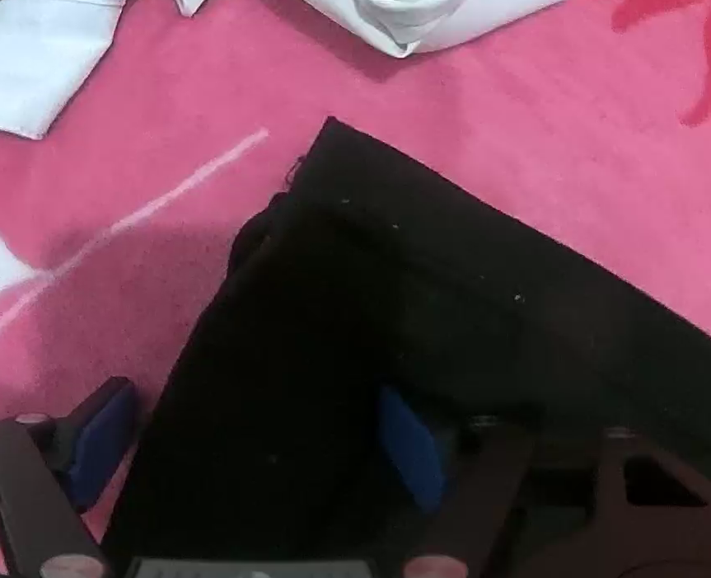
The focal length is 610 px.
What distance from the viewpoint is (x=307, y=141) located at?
172 millimetres

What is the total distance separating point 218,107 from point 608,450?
0.141 m

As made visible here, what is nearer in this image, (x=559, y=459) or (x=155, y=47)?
(x=559, y=459)

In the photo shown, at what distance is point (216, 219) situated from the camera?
0.170 m

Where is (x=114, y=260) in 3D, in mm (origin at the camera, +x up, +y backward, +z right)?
(8, -167, -69)

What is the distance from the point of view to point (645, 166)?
175 millimetres

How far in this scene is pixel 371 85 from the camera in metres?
0.175

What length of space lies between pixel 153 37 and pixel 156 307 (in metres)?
0.085

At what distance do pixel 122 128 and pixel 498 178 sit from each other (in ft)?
0.373

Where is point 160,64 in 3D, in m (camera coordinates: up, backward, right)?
(0.069, -0.174, -0.059)

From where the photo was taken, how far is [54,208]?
169mm

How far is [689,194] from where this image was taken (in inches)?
6.88

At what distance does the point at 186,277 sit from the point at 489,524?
0.398ft

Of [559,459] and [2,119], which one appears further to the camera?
[2,119]

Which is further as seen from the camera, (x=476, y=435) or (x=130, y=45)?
(x=130, y=45)

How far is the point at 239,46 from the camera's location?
0.572 ft

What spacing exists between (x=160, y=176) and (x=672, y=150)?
0.161 meters

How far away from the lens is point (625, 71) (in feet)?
0.584

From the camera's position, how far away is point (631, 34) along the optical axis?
17.9 centimetres

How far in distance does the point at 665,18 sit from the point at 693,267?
0.086m

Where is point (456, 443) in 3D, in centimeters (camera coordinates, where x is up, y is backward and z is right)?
(-2.4, -9.3, 1.6)
